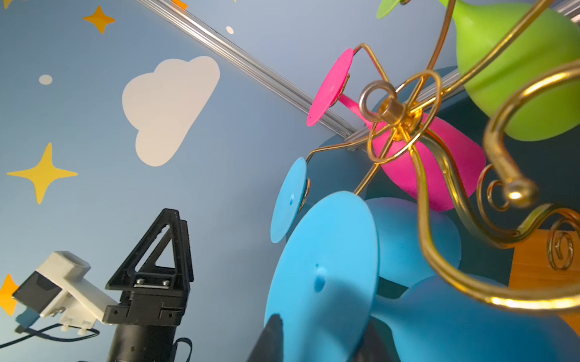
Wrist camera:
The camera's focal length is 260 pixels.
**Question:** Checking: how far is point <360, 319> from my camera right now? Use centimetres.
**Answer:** 7.6 cm

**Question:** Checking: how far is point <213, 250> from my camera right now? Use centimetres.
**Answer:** 63.8 cm

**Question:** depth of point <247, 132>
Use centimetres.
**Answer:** 71.7 cm

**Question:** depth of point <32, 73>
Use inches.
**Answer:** 22.7 in

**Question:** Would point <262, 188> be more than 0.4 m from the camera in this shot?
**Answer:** yes

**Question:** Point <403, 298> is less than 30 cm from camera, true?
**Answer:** yes

